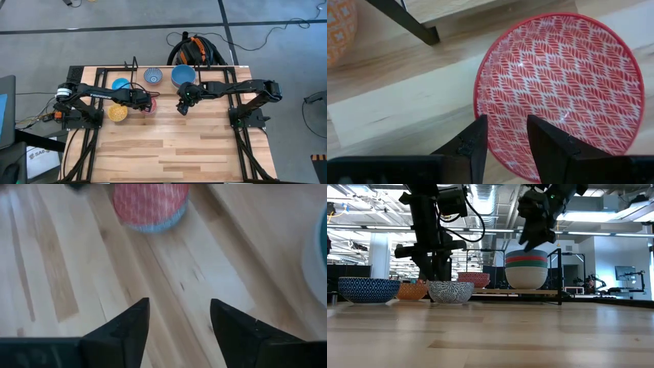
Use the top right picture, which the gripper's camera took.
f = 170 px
<question>Move the jaws to point at the red bowl at pixel x=567, y=81: how far each way? Use a full sentence.</question>
<answer>To center the red bowl at pixel x=567, y=81 on the tool axis, the gripper moves 5 cm right and 2 cm up.</answer>
<question>Looking at this photo, what's the depth of the red bowl at pixel x=567, y=81? Use a full sentence.</question>
<answer>The red bowl at pixel x=567, y=81 lies at roughly 14 cm from the camera.</answer>
